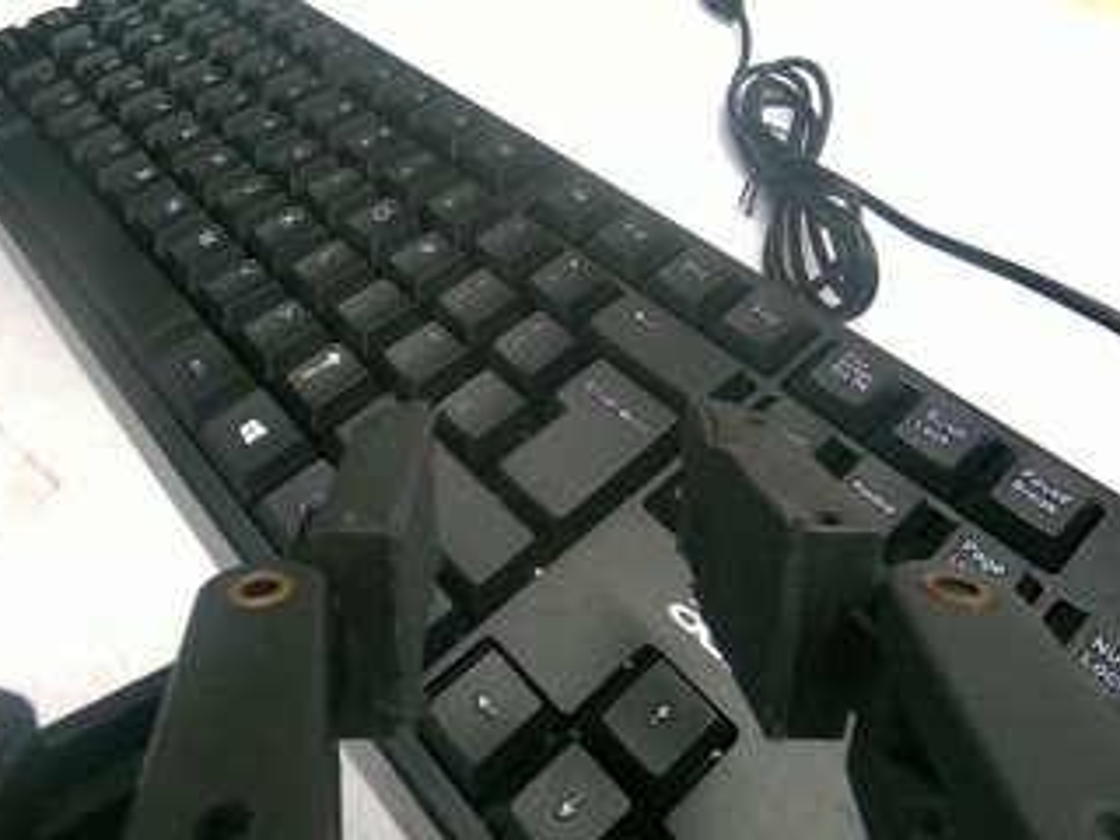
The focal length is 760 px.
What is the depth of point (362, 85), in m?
0.23
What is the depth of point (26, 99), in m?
0.24
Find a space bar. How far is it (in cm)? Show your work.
Pixel: (141, 306)
Edge pixels: (66, 260), (115, 220)
Apparent span = sqrt((115 - 66)^2 + (260 - 220)^2) = 63 px
Real span ≈ 1.6 cm
Distance from the camera = focal length * real span / apparent span = 760 * 1.6 / 63 = 19.3 cm
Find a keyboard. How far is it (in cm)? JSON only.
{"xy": [320, 253], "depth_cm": 18.3}
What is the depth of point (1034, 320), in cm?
19.2
